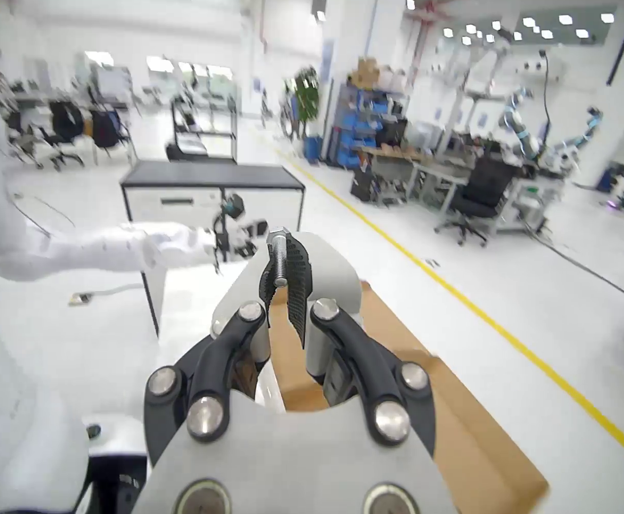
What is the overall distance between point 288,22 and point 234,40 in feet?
4.71

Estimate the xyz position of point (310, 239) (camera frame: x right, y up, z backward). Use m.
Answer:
(-0.002, 0.008, -0.120)

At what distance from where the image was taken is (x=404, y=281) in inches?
90.09

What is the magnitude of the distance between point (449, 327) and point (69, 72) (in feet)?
27.20

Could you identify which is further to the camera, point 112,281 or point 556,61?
point 556,61

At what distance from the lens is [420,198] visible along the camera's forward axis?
4.61 m

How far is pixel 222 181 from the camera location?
3.396ft

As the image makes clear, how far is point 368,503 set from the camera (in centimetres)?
4.6

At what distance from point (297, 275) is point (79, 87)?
23.393 feet

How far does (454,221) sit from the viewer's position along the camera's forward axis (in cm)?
348.5

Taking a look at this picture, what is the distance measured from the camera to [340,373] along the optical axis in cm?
8.1

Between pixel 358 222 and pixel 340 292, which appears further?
pixel 358 222

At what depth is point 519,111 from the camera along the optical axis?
3.42 metres

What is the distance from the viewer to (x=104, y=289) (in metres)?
1.63

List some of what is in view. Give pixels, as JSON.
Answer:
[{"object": "threaded steel bolt", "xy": [279, 261]}]

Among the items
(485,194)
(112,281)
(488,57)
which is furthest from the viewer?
(488,57)

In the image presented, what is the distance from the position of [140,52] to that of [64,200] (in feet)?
16.36

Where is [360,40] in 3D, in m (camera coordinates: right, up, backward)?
(0.968, 4.383, -4.730)
